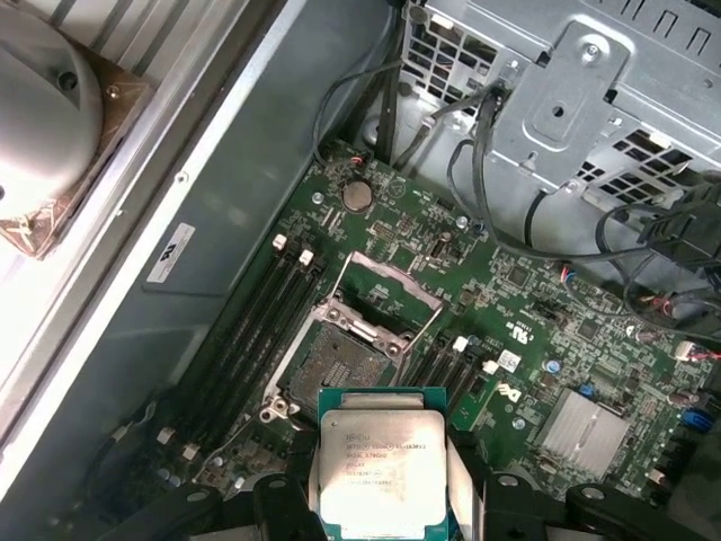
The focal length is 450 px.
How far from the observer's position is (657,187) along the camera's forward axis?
0.274 meters

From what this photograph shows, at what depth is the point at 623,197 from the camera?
30.7 centimetres

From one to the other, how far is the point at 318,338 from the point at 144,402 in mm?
117

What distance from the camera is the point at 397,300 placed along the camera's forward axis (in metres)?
0.306

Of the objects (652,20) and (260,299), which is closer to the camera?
(652,20)

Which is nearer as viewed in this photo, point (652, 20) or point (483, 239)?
point (652, 20)

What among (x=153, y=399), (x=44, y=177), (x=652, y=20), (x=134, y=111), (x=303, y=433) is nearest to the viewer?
(x=303, y=433)

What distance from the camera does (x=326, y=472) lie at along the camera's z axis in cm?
15.2

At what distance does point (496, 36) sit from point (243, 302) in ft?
0.729

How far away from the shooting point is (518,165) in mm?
227

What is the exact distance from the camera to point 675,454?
29.0 centimetres

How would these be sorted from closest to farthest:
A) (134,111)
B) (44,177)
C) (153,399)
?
(153,399) → (44,177) → (134,111)

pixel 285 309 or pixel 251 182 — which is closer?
pixel 251 182

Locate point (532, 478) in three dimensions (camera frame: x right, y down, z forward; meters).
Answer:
(0.113, 0.131, 0.287)

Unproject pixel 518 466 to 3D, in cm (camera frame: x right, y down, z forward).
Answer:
(10.7, 12.7, 29.5)

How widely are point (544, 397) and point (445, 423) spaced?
0.170 meters

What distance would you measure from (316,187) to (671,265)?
0.840 feet

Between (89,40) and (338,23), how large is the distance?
0.792ft

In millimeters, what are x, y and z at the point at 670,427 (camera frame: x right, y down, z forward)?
(208, 101, 294)

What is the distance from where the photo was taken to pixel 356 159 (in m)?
0.296

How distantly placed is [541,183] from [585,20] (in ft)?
0.285

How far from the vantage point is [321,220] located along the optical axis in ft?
1.021

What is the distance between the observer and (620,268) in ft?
0.978
